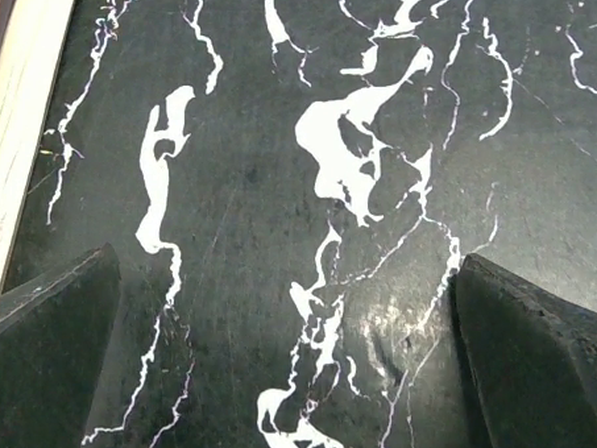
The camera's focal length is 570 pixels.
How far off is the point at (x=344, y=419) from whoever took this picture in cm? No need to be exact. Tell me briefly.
Its depth is about 15cm.

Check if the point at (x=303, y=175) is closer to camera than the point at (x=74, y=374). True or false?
false

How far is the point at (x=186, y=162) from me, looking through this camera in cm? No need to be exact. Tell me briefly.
Approximately 17cm.

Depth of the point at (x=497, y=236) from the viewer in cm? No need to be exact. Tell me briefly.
Approximately 16cm.

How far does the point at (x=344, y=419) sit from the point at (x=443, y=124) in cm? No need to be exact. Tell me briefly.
Roughly 9cm.

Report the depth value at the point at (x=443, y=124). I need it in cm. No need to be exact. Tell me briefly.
About 16cm.

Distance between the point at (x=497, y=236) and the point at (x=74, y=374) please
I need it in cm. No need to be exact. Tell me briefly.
Just about 11cm.

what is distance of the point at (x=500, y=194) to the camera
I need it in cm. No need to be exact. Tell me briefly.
Somewhere near 16cm.

